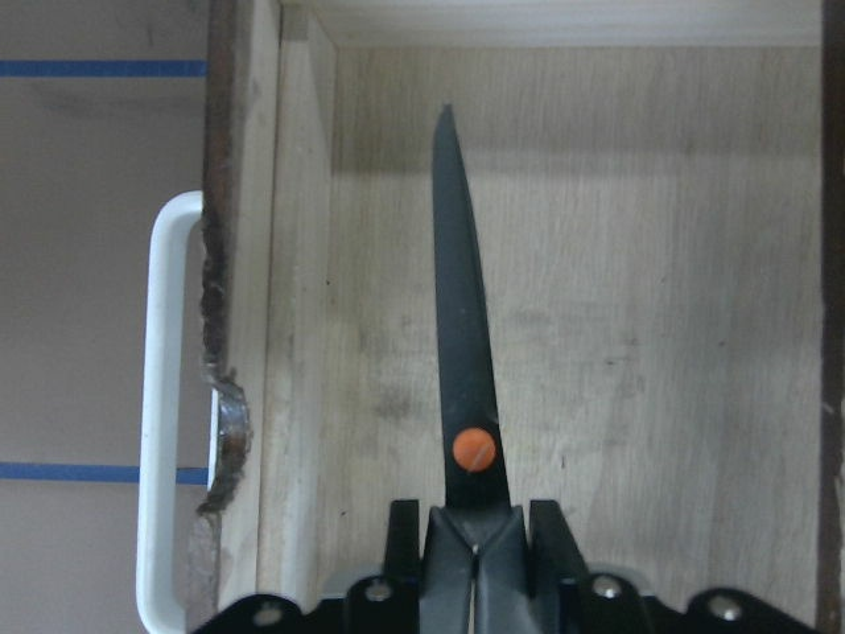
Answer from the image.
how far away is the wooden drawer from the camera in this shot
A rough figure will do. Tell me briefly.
That's 24cm.
